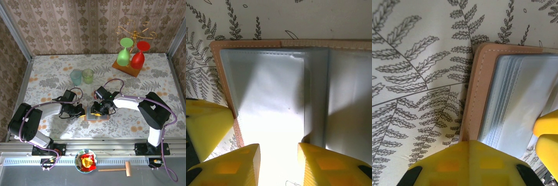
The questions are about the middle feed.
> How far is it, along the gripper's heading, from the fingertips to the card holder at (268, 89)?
1 centimeter
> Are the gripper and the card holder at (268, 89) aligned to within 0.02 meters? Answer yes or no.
no
